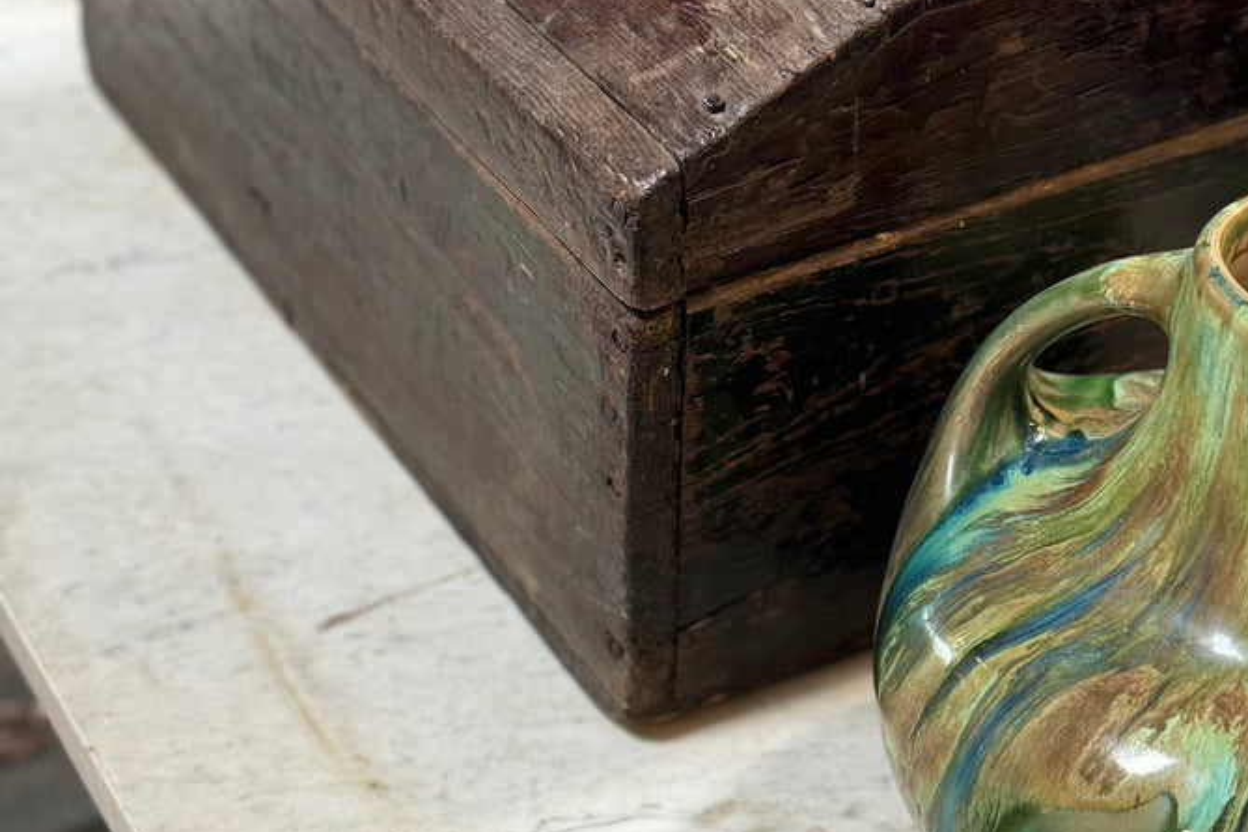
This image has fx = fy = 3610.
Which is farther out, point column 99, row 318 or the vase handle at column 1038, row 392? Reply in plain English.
Comparing how far point column 99, row 318 and the vase handle at column 1038, row 392 are from the camera, the farther is point column 99, row 318.
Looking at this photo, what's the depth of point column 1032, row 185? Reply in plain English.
Point column 1032, row 185 appears at a camera distance of 91.1 centimeters.
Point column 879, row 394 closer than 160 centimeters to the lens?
yes
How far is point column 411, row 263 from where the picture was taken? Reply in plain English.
From where the picture was taken, point column 411, row 263 is about 97.6 centimeters away.
